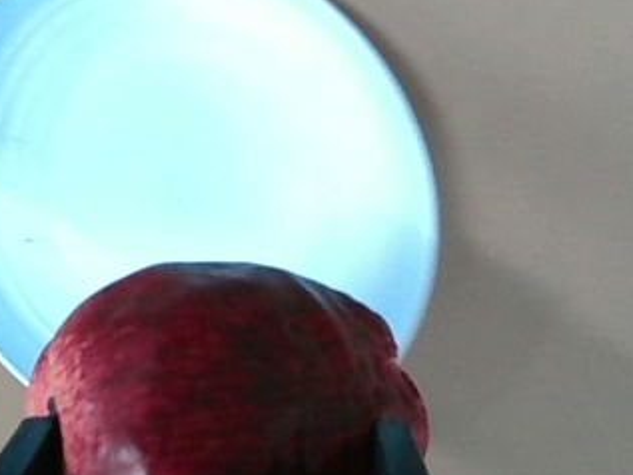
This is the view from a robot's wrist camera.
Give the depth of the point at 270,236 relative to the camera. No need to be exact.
I'd estimate 29 cm.
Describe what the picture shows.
A dark red, rounded object is held between two dark gripper tips, partly covering a pale blue round plate on a plain greyish-brown surface.
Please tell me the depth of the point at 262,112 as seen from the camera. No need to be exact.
It's about 27 cm away.
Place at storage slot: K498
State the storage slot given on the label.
K498
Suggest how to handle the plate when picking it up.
Grip it by the rim and keep it level.
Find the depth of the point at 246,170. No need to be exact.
Roughly 28 cm.
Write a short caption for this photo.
A gripper holds a dark red, rounded fruit-like object near a light blue plate.
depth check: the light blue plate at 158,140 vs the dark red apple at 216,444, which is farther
The light blue plate is the farther one.
